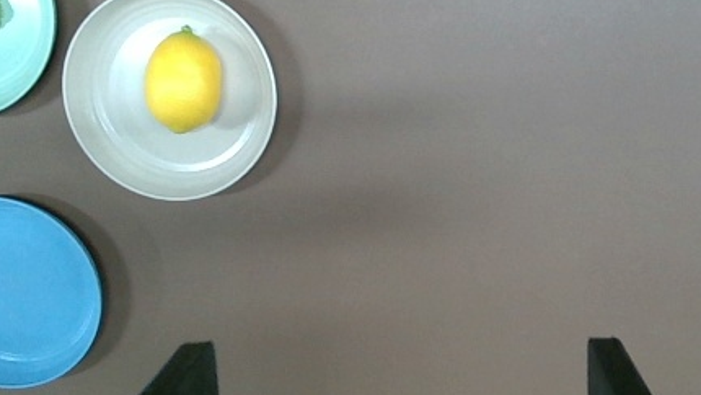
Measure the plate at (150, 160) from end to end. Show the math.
Real span ≈ 19.9 cm
Endpoints: (90, 13), (247, 170)
Apparent span = √((247 - 90)² + (170 - 13)²) = 222 px
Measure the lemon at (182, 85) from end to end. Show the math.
Real span ≈ 9.1 cm
Endpoints: (182, 28), (182, 133)
Apparent span = 133 - 28 = 105 px
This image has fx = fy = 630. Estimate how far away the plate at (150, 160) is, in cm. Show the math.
Depth = focal length · real span / apparent span = 630 · 19.9 / 222 = 56.5 cm
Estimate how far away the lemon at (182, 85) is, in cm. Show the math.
Depth = focal length · real span / apparent span = 630 · 9.1 / 105 = 54.6 cm
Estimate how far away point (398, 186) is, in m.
0.60
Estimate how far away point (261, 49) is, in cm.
56.9
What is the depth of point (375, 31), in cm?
58.1
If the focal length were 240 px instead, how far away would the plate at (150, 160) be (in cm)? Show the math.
Depth = focal length · real span / apparent span = 240 · 19.9 / 222 = 21.5 cm
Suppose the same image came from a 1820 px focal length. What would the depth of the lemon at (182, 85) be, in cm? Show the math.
Depth = focal length · real span / apparent span = 1820 · 9.1 / 105 = 157.7 cm
